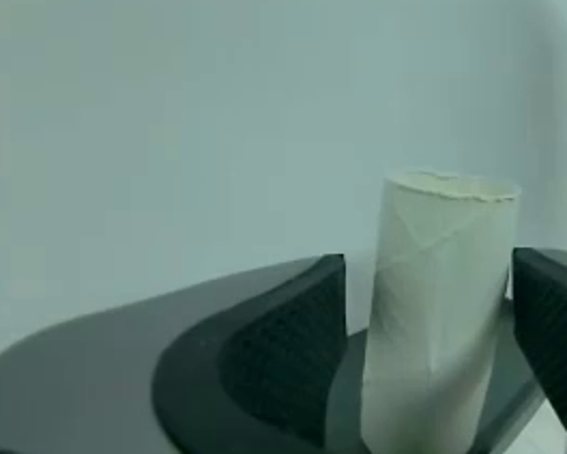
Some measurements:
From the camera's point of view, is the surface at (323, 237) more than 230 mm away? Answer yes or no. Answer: no
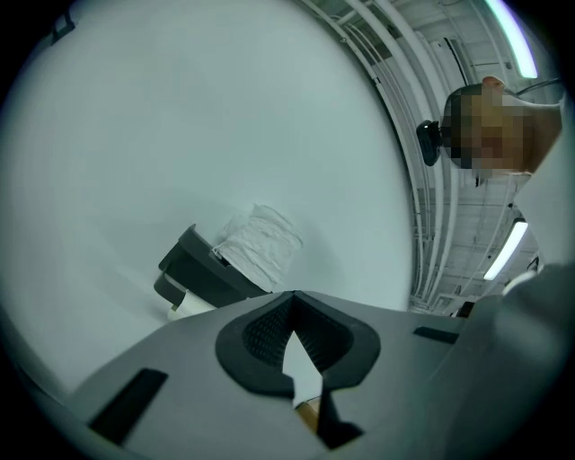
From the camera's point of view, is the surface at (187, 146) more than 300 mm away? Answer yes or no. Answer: no
